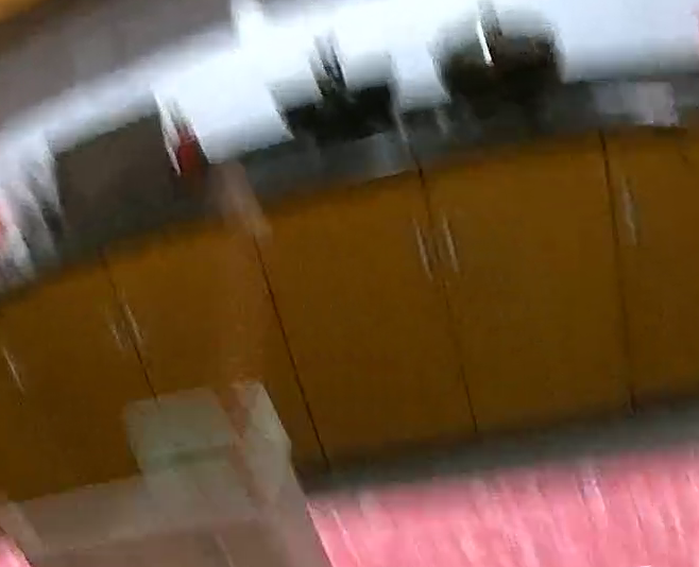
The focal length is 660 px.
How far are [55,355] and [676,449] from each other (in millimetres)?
1553

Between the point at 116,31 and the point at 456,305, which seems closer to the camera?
the point at 456,305

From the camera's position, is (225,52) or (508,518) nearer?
(508,518)

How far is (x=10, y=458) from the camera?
172.6 cm

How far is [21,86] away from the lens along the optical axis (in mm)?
1998

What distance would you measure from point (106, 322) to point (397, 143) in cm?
79.9

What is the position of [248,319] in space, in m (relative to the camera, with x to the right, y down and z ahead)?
(-0.232, 0.074, 1.489)

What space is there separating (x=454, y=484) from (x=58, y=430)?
108.7 centimetres

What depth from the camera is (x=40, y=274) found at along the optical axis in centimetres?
153.0

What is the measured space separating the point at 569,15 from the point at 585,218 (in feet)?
2.480

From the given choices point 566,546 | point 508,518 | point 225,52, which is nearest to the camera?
point 566,546

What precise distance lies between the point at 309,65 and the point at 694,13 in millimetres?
1112

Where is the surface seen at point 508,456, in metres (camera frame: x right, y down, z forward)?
(0.380, 0.415, 1.513)

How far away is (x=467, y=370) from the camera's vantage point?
4.774ft

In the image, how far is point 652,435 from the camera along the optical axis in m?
1.401

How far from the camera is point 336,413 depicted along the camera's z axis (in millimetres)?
1534

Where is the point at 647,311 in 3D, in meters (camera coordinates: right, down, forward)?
(0.653, 0.048, 1.347)

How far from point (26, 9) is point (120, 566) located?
189.0 cm

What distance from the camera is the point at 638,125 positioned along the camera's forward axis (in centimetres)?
123.3

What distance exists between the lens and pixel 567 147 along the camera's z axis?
1273mm

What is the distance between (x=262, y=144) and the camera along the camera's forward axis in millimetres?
1939

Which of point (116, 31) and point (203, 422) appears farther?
point (116, 31)

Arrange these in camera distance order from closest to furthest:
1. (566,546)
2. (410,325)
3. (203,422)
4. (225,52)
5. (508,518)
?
(203,422) < (566,546) < (508,518) < (410,325) < (225,52)
